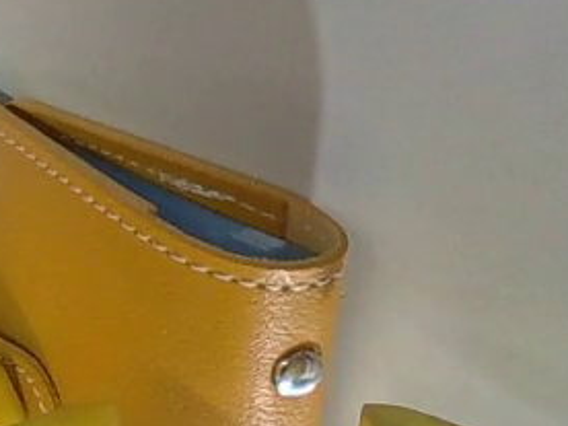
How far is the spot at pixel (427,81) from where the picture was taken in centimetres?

9

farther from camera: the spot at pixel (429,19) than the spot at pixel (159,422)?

No

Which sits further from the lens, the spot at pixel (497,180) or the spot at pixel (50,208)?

spot at pixel (50,208)

